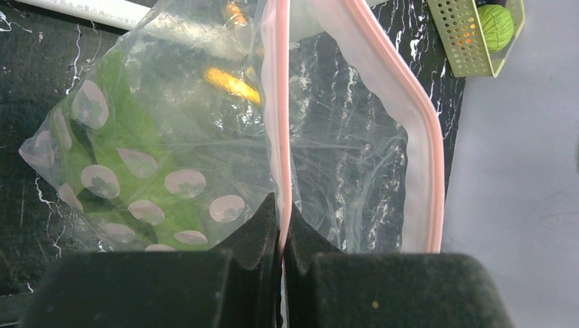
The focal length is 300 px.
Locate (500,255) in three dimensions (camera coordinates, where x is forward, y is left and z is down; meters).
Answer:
(0.680, -0.505, 0.206)

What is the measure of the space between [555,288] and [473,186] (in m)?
0.256

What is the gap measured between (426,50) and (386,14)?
0.142 m

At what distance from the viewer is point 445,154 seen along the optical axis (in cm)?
70.0

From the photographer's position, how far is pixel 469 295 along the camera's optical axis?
0.030 meters

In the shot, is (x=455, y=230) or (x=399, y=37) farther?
(x=455, y=230)

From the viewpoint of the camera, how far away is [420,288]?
0.101 ft

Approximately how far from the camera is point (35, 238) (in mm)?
268

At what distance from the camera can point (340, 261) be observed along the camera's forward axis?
0.109 ft

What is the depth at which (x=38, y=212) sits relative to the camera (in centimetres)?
26.7

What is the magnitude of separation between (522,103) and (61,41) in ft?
2.794

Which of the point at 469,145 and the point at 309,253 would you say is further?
the point at 469,145

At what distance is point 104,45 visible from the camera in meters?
0.282

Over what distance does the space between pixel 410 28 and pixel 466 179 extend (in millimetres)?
412

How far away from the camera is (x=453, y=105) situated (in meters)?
0.693

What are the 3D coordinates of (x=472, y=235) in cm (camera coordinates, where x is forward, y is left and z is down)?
(72.9, -47.1, 17.1)

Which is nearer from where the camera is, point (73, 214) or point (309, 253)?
point (309, 253)

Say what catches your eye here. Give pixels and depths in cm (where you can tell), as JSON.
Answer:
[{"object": "basket", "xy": [464, 48], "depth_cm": 60.1}, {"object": "dotted bag", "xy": [150, 157]}, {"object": "green melon", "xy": [497, 23], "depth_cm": 59.1}, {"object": "pink zipper", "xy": [276, 102]}]
